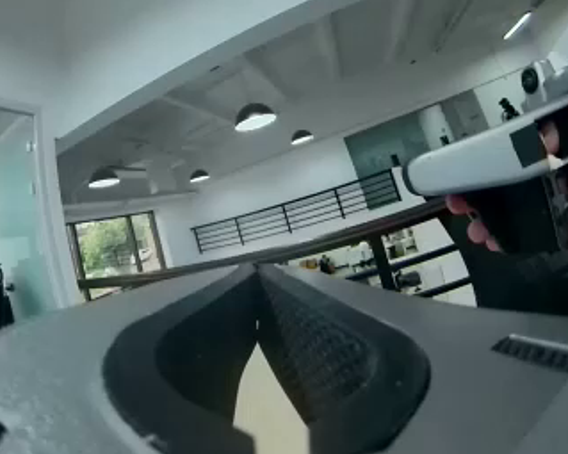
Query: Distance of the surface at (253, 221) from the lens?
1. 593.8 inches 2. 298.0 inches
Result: 2
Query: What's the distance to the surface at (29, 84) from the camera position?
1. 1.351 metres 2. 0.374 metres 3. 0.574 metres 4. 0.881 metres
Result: 1
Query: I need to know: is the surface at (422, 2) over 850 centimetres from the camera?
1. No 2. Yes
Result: 1
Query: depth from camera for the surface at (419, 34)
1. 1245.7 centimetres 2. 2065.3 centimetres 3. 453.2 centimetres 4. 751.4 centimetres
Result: 3
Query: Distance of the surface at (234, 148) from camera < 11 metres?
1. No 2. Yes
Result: 2
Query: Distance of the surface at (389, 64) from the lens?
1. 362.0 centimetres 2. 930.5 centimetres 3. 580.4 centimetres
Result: 3
